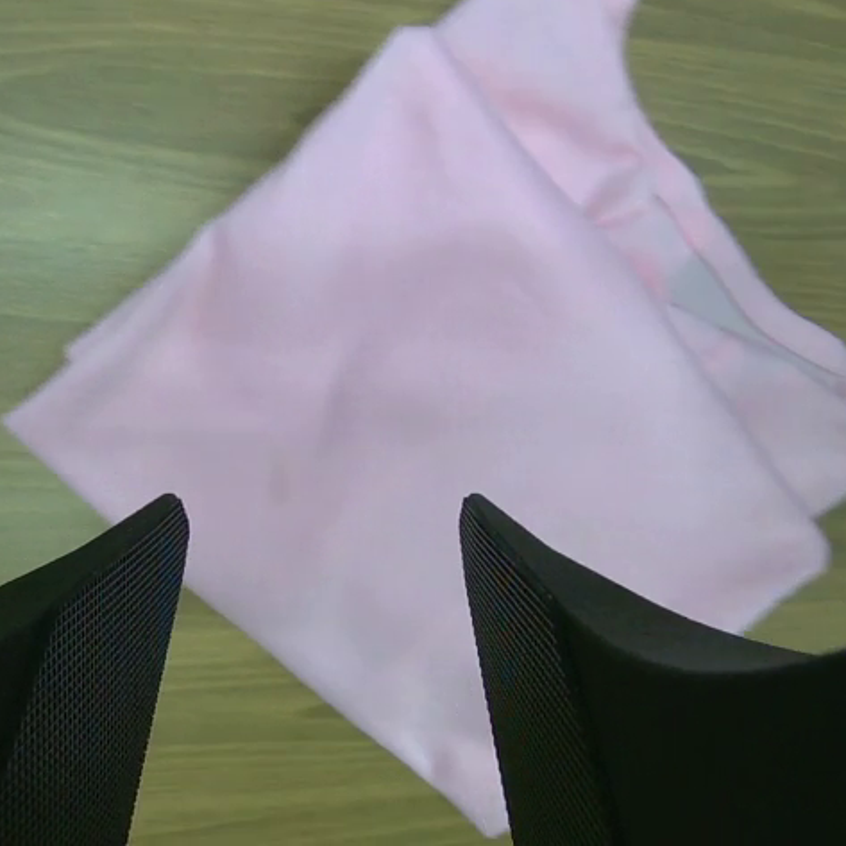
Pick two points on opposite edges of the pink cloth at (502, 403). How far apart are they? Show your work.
True span: about 22.6 cm
Opposite edges: (258, 640), (707, 206)
Apparent span = sqrt((707 - 258)^2 + (640 - 206)^2) = 624 px
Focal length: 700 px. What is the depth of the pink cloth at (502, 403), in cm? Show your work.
Distance from the camera = focal length * true span / apparent span = 700 * 22.6 / 624 = 25.4 cm
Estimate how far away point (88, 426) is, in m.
0.233
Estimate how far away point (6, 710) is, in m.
0.074
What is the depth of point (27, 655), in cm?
7.9
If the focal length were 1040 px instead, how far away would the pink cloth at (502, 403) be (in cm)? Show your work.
Distance from the camera = focal length * true span / apparent span = 1040 * 22.6 / 624 = 37.7 cm
